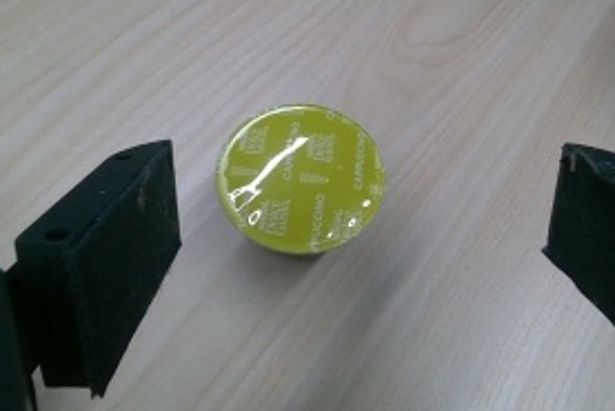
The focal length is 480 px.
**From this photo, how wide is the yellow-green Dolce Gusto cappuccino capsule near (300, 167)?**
A grasp on the yellow-green Dolce Gusto cappuccino capsule near (300, 167) requires a jaw opening of about 5.0 centimetres.

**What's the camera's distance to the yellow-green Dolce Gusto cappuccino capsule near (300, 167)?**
The depth of the yellow-green Dolce Gusto cappuccino capsule near (300, 167) is 14.6 centimetres.

